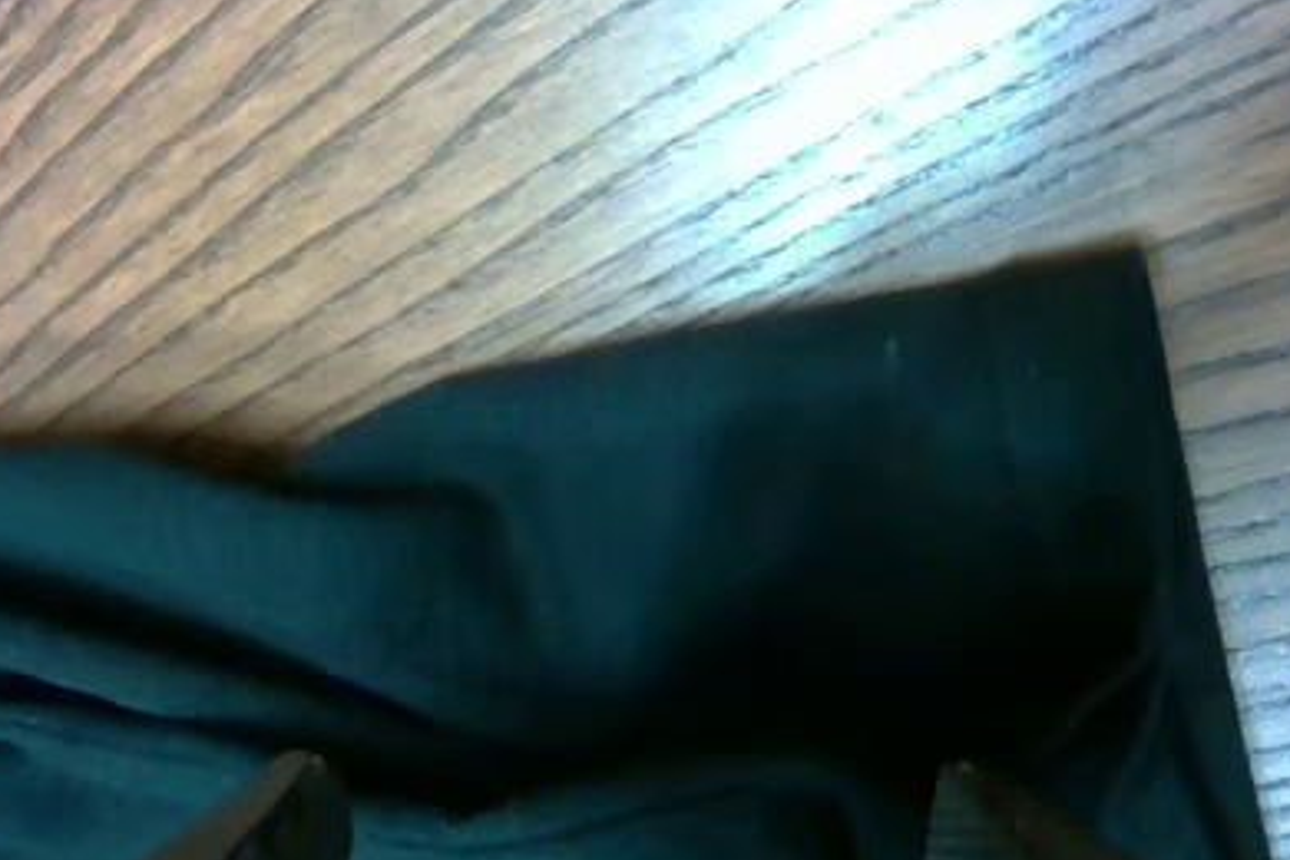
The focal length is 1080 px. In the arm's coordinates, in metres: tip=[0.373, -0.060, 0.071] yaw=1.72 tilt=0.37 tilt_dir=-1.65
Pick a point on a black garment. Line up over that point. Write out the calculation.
Black garment: pixel (706, 573)
Where the gripper would land: (815, 487)
Gap right in the image ≈ -0.017 m
Gap up in the image ≈ -0.018 m
Image right, in the arm's axes = (cos(yaw), sin(yaw)) = (cos(1.72), sin(1.72)) = (-0.149, 0.989)
Image up, in the arm's axes = (-sin(yaw), cos(yaw)) = (-0.989, -0.149)
Move = gap right × image right + gap up × image up = -0.017 × (-0.149, 0.989) + (-0.018) × (-0.989, -0.149) = (0.020, -0.014) m
New position = tip + move = (0.373, -0.060) + (0.020, -0.014) = (0.393, -0.074) m
Distance to move = √(0.020² + (-0.014)²) = 0.024 m
Lined up before moving (within 0.02 m)? 0.024 ≥ 0.02, so no
